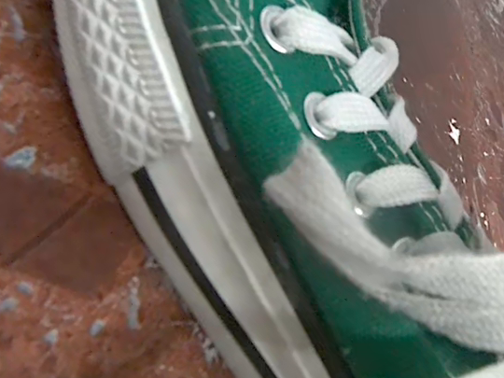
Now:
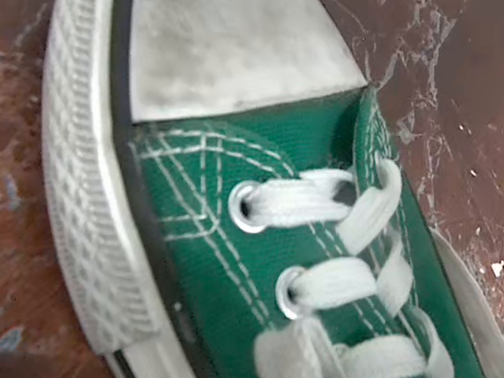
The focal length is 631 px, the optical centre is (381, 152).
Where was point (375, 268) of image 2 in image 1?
[384, 111]
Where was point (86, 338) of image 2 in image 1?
[99, 167]
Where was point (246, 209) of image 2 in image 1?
[275, 30]
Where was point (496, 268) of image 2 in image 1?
hidden
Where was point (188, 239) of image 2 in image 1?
[224, 47]
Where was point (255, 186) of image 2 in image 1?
[282, 10]
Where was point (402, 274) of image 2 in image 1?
[406, 124]
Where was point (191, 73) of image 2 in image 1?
out of view
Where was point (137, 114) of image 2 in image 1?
out of view
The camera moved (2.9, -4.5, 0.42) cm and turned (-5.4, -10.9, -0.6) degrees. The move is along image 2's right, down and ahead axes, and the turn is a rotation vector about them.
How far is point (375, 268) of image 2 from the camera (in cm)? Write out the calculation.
In image 1: (384, 111)
Lens distortion: small, but non-square pixels can throw off triangulation
Depth by eye ~ 13.6 cm
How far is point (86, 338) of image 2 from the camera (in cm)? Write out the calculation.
In image 1: (99, 167)
Lens distortion: small, but non-square pixels can throw off triangulation
Depth by eye ~ 13.1 cm
